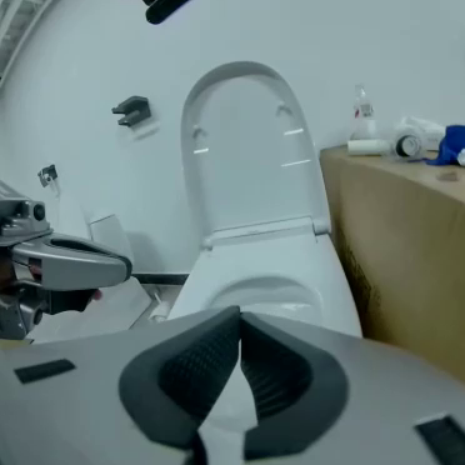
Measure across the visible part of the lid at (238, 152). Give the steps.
True size ≈ 36.8 cm
Edges: (182, 160), (311, 143)
Size in the image = √((311 - 182)² + (160 - 143)²) = 130 px
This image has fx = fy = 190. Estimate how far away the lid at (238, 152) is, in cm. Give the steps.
Depth = focal length × true size / size in the image = 190 × 36.8 / 130 = 53.8 cm
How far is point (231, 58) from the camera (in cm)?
63.6
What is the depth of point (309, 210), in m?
0.519
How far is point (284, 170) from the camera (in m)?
0.514
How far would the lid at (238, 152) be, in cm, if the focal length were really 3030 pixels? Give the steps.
Depth = focal length × true size / size in the image = 3030 × 36.8 / 130 = 857.7 cm
